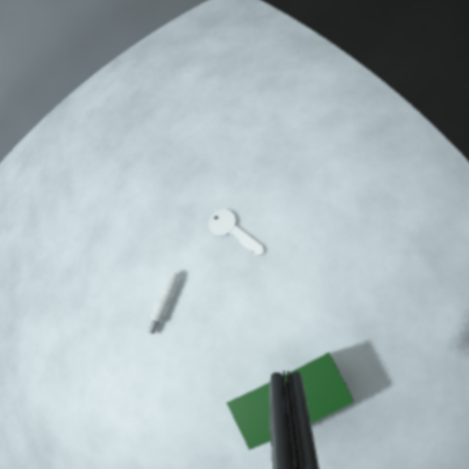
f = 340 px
> If the end effector travels 9.2 centimeters straight along where it's pointed, does it stop short of the block at 318,392?
No.
> If the end effector travels 6 centimeters straight along where it's pointed, does it stop short of the plug at 164,300?
Yes.
> If the end effector travels 8 centimeters straight along where it's pointed, does it stop short of the key at 230,227?
Yes.
> If the end effector travels 6 centimeters straight along where it's pointed, does it stop short of the point at 92,423?
Yes.
> If the end effector travels 20 centimeters straight along where it's pointed, does it stop short of the point at 82,105?
Yes.
> If the end effector travels 20 centimeters straight along where it's pointed, does it stop short of the point at 148,402?
No.
